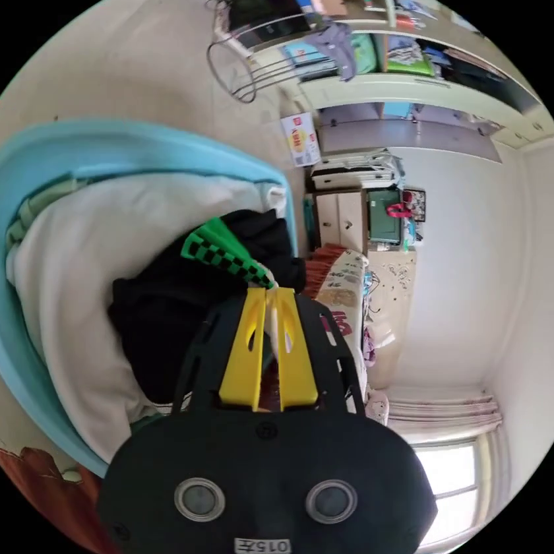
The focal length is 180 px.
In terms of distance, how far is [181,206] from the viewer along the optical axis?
228mm

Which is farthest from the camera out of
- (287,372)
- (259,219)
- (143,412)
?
(259,219)

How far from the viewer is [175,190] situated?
0.22 meters

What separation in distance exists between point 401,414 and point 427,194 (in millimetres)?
2720

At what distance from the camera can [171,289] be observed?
0.545 ft

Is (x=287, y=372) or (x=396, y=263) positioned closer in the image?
(x=287, y=372)

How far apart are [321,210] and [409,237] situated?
36.66 inches

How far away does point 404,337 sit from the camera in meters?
2.04

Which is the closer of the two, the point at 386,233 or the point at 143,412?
the point at 143,412

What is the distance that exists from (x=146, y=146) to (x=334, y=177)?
5.398 ft

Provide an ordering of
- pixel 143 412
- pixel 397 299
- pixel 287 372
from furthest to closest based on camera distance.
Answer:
pixel 397 299 → pixel 143 412 → pixel 287 372

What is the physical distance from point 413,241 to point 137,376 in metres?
2.14

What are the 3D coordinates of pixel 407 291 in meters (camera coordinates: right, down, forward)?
(1.549, 0.151, 1.873)

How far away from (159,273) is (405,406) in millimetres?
3064

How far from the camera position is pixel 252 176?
368 mm

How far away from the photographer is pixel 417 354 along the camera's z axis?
202.4 cm

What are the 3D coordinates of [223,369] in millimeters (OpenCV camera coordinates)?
(-22, 37, 68)

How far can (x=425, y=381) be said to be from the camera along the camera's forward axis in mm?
2015

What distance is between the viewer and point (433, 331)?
187.1cm

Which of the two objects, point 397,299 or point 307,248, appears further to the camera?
point 397,299

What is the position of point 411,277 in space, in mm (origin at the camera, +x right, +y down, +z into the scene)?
(1557, -12, 1826)

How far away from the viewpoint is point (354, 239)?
4.784 feet
